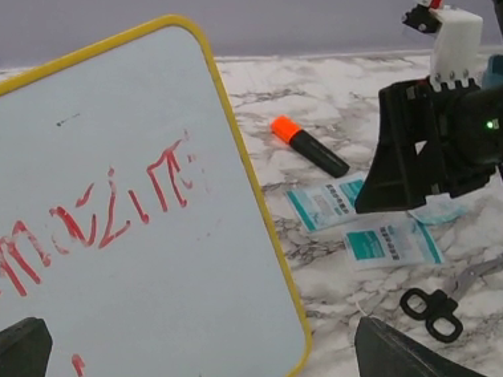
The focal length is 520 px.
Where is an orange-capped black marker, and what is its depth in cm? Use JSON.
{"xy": [284, 128], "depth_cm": 61.3}
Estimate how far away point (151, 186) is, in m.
0.318
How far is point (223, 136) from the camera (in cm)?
34.5
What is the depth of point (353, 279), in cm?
51.2
